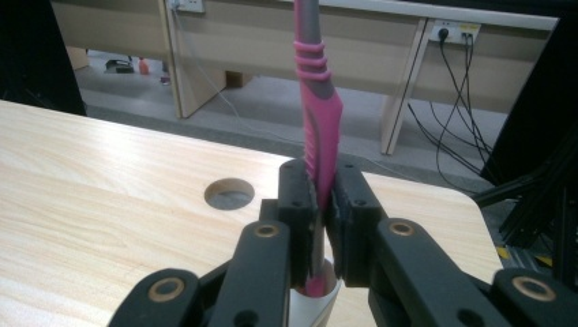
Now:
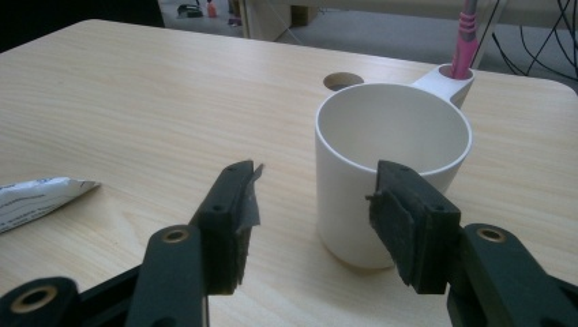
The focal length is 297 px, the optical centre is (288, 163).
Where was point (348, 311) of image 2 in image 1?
out of view
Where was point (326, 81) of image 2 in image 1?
[210, 189]
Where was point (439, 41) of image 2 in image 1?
[364, 108]
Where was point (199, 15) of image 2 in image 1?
[130, 71]
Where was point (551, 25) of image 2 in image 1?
[453, 102]
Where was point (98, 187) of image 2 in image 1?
out of view
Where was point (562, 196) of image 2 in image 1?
out of view
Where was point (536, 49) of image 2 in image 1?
[444, 119]
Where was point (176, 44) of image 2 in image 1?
[32, 129]
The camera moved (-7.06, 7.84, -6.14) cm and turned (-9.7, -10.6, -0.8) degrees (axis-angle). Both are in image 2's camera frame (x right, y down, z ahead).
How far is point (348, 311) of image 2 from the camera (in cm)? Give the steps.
In image 1: out of view, so can't triangulate
Estimated depth ≈ 17.8 cm
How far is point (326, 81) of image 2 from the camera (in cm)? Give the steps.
In image 1: (210, 189)
Lens distortion: small
With the camera's turn undone = (210, 189) rotated by (9.7, 10.6, 0.8) degrees = (267, 138)
Parallax in x = 267 − 326 = -59 px
Pixels from centre = 267 − 288 = -21 px
Depth = (focal length × move right − pixels from centre × move ahead) ÷ parallax = (297 × (-7.06) − (-21) × (-6.14)) ÷ (-59) = (-2096.82 − 128.94) ÷ (-59) = -2225.76 ÷ (-59) = 37.7 cm
